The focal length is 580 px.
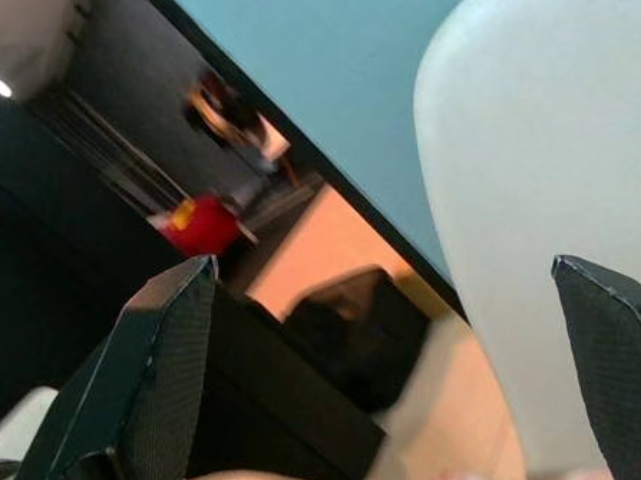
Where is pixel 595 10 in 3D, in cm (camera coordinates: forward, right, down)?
(25.2, 12.5, -10.4)

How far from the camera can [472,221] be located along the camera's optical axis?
12.49 inches

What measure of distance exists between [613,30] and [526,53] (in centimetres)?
3.9

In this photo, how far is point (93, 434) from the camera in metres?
0.07

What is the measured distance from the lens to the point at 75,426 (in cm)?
7.2

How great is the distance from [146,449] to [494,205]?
0.26 meters

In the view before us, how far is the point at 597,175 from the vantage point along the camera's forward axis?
278 mm

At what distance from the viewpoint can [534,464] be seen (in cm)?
36.5

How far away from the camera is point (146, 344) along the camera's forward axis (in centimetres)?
8.1

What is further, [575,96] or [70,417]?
[575,96]

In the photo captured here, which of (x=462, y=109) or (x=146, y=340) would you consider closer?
(x=146, y=340)

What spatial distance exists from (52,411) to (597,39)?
0.27 m

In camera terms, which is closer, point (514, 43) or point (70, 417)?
point (70, 417)

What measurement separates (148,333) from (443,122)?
261 mm

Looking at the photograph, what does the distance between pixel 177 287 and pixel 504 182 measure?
239 millimetres

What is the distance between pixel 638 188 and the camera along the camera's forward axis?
0.27 m

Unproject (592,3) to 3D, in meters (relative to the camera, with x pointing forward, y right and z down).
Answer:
(0.252, 0.123, -0.107)

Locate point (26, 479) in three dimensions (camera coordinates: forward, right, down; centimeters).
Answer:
(6.9, -3.4, 2.7)

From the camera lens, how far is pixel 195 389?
101mm

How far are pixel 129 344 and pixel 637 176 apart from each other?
262 millimetres

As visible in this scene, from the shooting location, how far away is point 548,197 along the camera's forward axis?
0.29m
